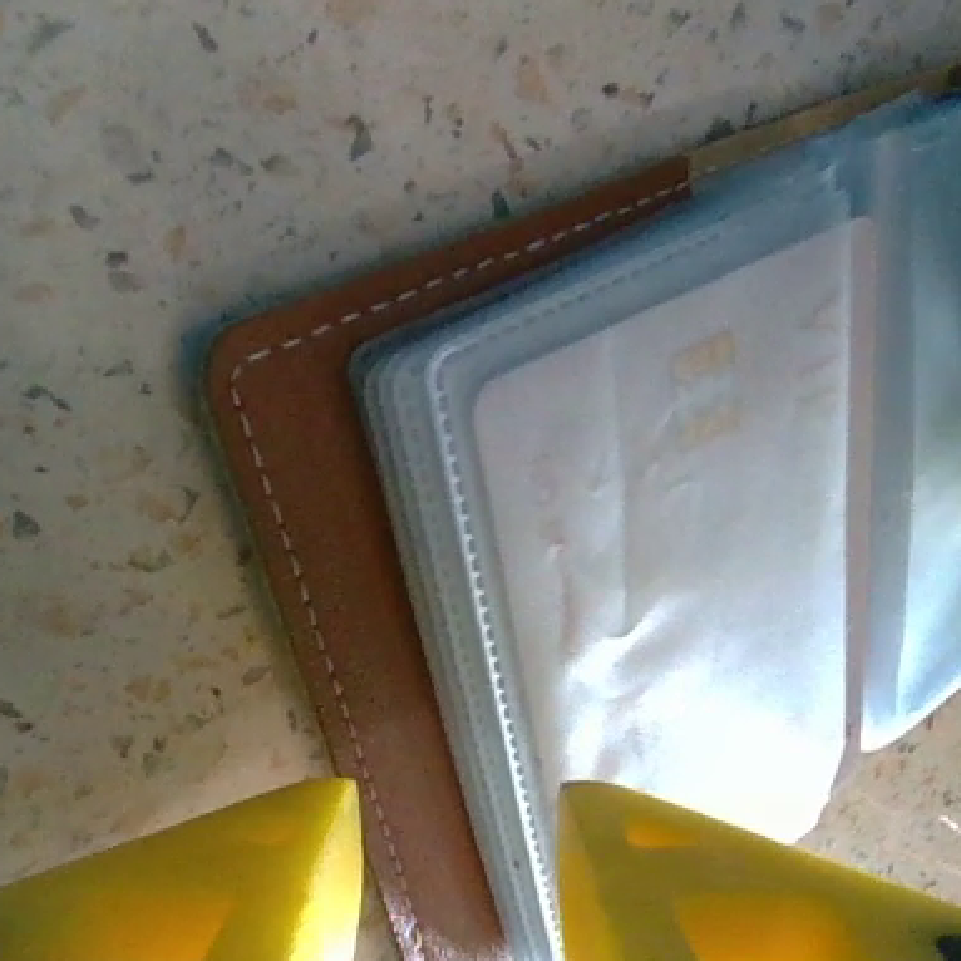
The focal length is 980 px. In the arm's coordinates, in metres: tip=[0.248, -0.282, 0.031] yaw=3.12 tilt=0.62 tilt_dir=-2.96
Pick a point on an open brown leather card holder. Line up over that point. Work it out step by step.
Open brown leather card holder: at (299, 545)
Going straight down, the gripper lands at: (376, 748)
Offset right in the picture ≈ -0.008 m
Offset up in the picture ≈ 0.025 m
Picture right, in the arm's axes = (cos(yaw), sin(yaw)) = (cos(3.12), sin(3.12)) = (-1.000, 0.022)
Picture up, in the arm's axes = (-sin(yaw), cos(yaw)) = (-0.022, -1.000)
Move = offset right * picture right + offset up * picture up = -0.008 * (-1.000, 0.022) + 0.025 * (-0.022, -1.000) = (0.007, -0.025) m
Target = tip + move = (0.248, -0.282) + (0.007, -0.025) = (0.255, -0.307) m
Length of the move = sqrt(0.007^2 + (-0.025)^2) = 0.026 m
Lined up before moving (within 0.02 m)? 0.026 >= 0.02, so no
